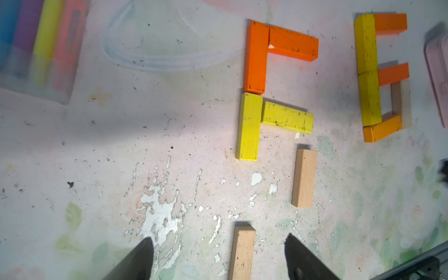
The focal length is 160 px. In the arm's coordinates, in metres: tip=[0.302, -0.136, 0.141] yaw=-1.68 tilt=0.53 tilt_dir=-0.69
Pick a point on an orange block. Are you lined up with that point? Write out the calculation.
Orange block: at (291, 44)
Spot straight below the gripper: (191, 184)
Offset right in the image ≈ 0.150 m
Offset up in the image ≈ 0.193 m
Image right, in the arm's axes = (cos(yaw), sin(yaw)) = (cos(-1.68), sin(-1.68)) = (-0.109, -0.994)
Image up, in the arm's axes = (-sin(yaw), cos(yaw)) = (0.994, -0.109)
Move = offset right · image right + offset up · image up = 0.150 · (-0.109, -0.994) + 0.193 · (0.994, -0.109) = (0.175, -0.170) m
Target = tip + move = (0.302, -0.136) + (0.175, -0.170) = (0.477, -0.306) m
Distance to move = √(0.175² + (-0.170)²) = 0.244 m
Lined up (within 0.02 m)? 0.244 ≥ 0.02, so no
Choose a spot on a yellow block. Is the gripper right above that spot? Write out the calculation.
Yellow block: at (279, 116)
Spot straight below the gripper: (191, 184)
Offset right in the image ≈ 0.130 m
Offset up in the image ≈ 0.091 m
Image right, in the arm's axes = (cos(yaw), sin(yaw)) = (cos(-1.68), sin(-1.68)) = (-0.109, -0.994)
Image up, in the arm's axes = (-sin(yaw), cos(yaw)) = (0.994, -0.109)
Move = offset right · image right + offset up · image up = 0.130 · (-0.109, -0.994) + 0.091 · (0.994, -0.109) = (0.076, -0.139) m
Target = tip + move = (0.302, -0.136) + (0.076, -0.139) = (0.378, -0.275) m
Distance to move = √(0.076² + (-0.139)²) = 0.158 m
Lined up (within 0.02 m)? 0.158 ≥ 0.02, so no
